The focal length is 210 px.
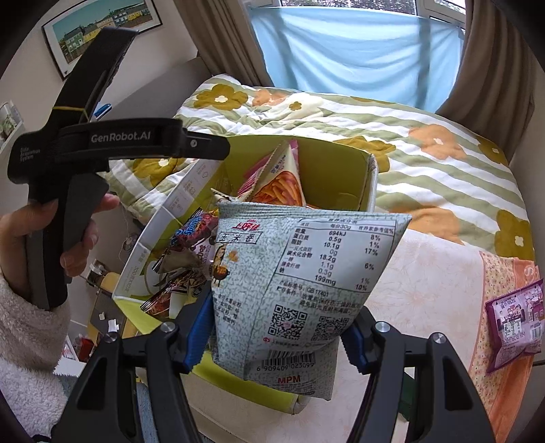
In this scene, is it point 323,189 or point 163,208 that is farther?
point 323,189

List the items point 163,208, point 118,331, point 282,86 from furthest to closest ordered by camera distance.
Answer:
point 282,86
point 118,331
point 163,208

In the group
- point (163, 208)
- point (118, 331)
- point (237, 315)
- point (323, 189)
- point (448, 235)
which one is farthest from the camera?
point (118, 331)

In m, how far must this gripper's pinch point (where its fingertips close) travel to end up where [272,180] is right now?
0.118

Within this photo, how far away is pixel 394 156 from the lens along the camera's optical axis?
0.636 meters

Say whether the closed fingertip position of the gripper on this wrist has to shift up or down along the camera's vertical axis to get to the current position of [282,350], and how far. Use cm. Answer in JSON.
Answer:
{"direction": "down", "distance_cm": 1.8}

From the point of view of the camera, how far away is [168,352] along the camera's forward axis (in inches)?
2.45

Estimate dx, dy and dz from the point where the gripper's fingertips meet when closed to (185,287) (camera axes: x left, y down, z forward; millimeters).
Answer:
(113, 33, 118)

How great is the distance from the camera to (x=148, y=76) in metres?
0.834

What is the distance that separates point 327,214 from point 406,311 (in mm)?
248

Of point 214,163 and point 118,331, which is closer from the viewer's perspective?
point 214,163

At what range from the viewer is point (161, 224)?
272 millimetres

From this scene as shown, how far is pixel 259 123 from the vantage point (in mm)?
940

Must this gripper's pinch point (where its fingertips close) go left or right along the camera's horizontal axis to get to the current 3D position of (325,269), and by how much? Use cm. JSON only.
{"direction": "right", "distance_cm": 2.0}

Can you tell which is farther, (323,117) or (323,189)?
(323,117)

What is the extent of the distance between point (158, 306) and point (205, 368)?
0.122m

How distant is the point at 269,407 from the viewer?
11.8cm

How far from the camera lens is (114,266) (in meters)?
1.036

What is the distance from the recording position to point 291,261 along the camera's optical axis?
3.54 inches

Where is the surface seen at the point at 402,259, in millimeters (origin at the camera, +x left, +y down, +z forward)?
(-202, 42, 280)

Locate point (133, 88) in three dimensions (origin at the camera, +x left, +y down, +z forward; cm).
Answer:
(81.1, -83.9, 79.1)

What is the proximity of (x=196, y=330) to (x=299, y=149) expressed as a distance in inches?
11.17

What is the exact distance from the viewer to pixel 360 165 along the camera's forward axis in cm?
25.9

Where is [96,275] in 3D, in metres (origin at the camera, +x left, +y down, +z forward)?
(1.073, 0.261, 0.917)

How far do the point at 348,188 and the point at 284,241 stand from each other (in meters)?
0.241

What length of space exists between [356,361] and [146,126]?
5.57 inches

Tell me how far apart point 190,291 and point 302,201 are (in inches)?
6.73
